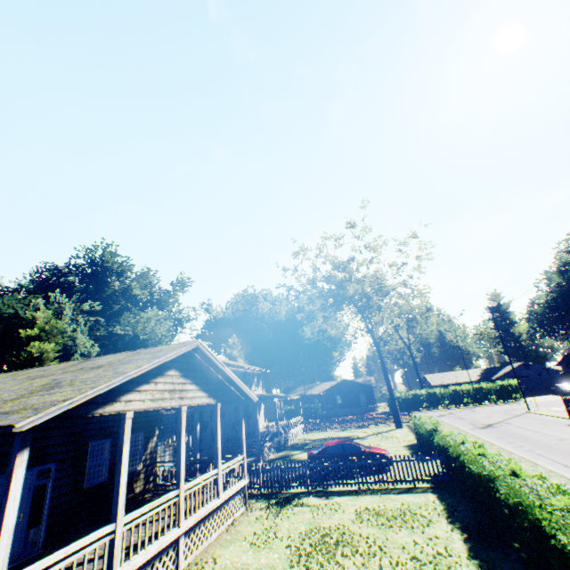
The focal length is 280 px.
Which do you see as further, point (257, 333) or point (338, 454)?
point (257, 333)

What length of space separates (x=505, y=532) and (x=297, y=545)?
5883 mm

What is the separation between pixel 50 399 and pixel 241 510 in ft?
34.1

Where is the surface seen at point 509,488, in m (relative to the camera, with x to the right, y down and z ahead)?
(5.56, 5.03, 7.05)

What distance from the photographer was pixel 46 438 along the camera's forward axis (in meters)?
9.11

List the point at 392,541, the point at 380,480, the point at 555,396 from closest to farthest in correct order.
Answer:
1. the point at 392,541
2. the point at 380,480
3. the point at 555,396

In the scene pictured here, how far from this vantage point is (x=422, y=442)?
2003 centimetres

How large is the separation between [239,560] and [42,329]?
30.0m

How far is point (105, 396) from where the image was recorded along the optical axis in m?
7.10

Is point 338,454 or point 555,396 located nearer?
point 338,454

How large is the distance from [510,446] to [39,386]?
80.3ft

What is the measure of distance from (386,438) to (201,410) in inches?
651

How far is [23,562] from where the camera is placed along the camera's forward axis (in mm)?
7793

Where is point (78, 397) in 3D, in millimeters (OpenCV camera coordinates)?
(-4219, 2305, 5832)

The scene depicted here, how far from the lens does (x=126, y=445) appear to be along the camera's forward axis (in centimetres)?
742

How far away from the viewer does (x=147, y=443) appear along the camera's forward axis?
1443cm

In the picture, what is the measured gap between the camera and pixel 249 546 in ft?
30.8

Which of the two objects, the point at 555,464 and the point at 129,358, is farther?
the point at 555,464

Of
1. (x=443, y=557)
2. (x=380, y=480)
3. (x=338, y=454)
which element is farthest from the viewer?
(x=338, y=454)

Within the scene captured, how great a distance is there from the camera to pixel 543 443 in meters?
17.7

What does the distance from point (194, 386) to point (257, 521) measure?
5.99 m

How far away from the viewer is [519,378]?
52906 millimetres

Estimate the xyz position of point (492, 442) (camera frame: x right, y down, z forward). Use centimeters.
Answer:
(1441, 1089, 1975)
